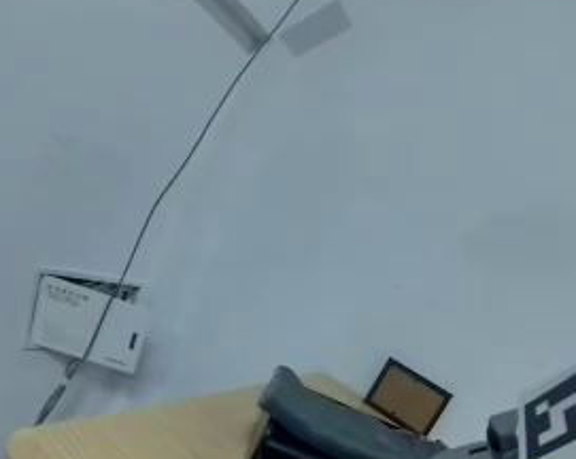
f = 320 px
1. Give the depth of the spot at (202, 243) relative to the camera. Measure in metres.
about 0.949 metres
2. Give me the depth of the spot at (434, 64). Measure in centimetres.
about 76.3 centimetres
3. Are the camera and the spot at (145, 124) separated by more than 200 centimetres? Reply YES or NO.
NO
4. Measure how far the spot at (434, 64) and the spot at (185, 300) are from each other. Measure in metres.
about 0.913 metres
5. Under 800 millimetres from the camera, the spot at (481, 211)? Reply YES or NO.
YES
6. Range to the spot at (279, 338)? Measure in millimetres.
about 739 millimetres
